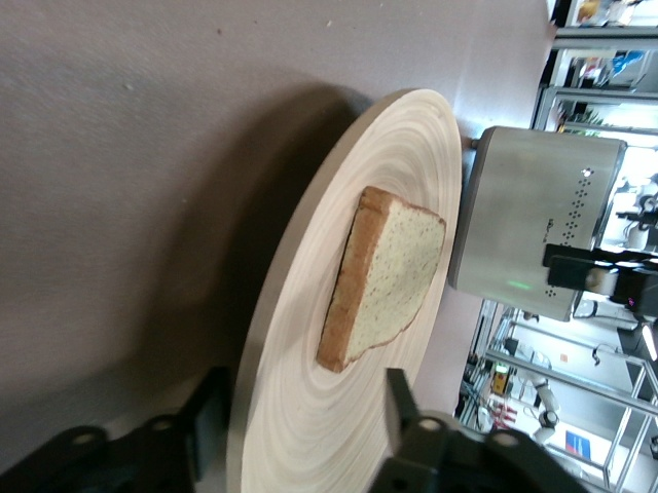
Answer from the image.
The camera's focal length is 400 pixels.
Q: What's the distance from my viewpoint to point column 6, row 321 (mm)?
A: 107
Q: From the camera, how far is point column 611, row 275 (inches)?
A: 14.2
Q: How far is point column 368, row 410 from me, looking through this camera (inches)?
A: 12.8
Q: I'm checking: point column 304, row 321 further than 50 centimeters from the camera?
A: no
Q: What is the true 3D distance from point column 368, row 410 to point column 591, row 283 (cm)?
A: 23.8
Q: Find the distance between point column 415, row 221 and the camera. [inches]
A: 9.8
